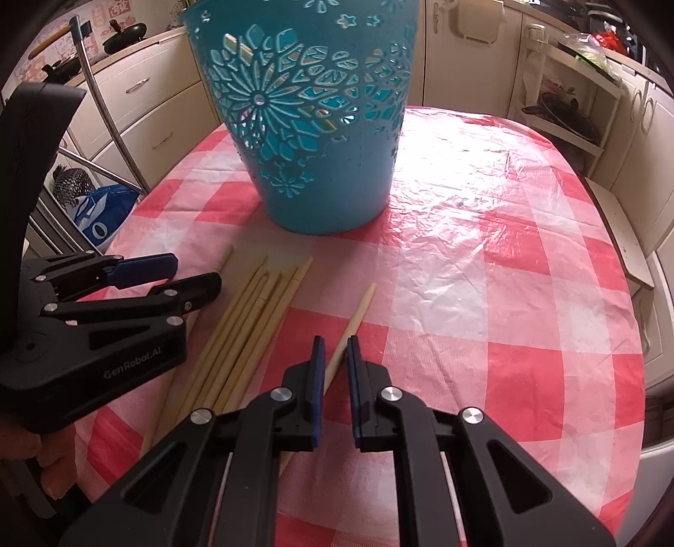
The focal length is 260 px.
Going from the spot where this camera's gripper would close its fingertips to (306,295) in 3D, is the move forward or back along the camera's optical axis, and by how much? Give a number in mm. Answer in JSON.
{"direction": "forward", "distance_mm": 21}

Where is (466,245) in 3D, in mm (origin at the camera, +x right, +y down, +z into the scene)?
(88, -25, 160)

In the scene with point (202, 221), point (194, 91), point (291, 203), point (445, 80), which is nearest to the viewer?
point (291, 203)

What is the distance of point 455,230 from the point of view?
0.167 meters

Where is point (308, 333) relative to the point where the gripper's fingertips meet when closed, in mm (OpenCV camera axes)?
(-17, -8, 8)

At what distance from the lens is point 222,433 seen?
0.064 meters

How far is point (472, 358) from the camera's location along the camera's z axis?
0.119 m

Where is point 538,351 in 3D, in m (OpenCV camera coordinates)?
(0.119, 0.041, 0.113)

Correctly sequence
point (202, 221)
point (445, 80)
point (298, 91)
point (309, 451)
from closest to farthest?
point (309, 451) → point (298, 91) → point (202, 221) → point (445, 80)

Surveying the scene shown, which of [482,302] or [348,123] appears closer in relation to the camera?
[348,123]

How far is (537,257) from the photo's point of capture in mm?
147

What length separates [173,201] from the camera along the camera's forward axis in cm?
21.6

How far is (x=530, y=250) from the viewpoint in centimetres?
15.2

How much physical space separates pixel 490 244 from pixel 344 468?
0.544 feet

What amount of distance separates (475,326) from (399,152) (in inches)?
7.09

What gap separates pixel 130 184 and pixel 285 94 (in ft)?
2.426

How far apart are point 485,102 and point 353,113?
3.648 feet

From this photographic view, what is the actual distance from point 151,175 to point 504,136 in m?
1.314

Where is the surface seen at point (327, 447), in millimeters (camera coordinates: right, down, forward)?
(-5, 78, 104)

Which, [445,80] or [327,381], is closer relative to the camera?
[327,381]

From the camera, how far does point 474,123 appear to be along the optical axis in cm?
25.5

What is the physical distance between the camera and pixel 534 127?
0.567 meters

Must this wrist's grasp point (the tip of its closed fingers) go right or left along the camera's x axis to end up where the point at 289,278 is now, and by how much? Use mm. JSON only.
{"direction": "left", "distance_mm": 31}

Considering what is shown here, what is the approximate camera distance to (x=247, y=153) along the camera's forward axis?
0.419ft

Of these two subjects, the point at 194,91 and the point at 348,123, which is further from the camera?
the point at 194,91

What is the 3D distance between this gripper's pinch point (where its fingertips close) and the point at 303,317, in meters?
0.030

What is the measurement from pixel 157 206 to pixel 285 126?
7.93 inches
